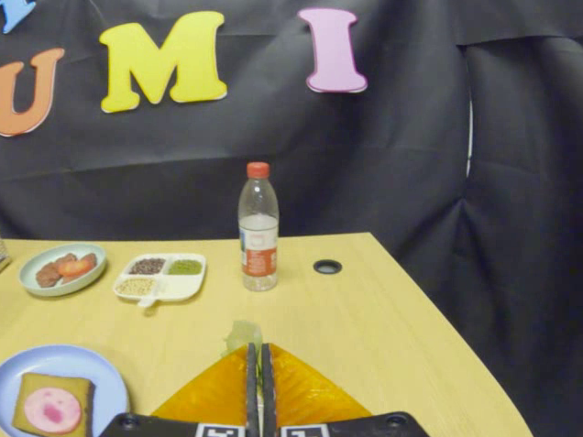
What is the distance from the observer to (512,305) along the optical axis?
2.024ft

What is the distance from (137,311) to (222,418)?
41.7 cm

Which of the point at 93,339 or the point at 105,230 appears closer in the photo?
the point at 93,339

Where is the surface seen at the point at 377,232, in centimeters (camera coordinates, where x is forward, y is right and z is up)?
(87.9, 26.3, -4.8)

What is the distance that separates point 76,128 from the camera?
0.628 m

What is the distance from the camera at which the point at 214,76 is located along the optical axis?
66.4cm

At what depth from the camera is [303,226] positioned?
849 millimetres

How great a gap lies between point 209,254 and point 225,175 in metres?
0.258

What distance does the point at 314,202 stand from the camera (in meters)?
0.829

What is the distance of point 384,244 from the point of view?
89.2 cm

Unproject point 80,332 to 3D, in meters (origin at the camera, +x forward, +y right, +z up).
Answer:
(0.331, -0.319, -0.202)

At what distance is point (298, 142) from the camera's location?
757 mm

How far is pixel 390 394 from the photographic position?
26.8cm

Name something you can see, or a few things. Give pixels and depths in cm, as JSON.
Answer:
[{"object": "blue plate", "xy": [105, 376], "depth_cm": 24.1}]

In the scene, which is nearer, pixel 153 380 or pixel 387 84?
pixel 153 380

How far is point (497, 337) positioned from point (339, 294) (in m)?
0.632

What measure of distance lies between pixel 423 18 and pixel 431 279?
0.966 metres
